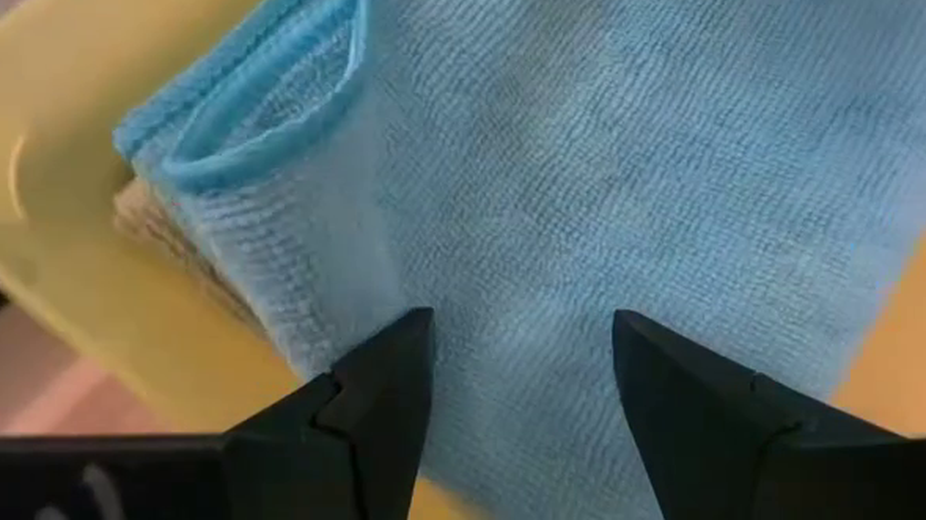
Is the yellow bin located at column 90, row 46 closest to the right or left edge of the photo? left
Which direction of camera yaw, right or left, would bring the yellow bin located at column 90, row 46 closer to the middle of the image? left
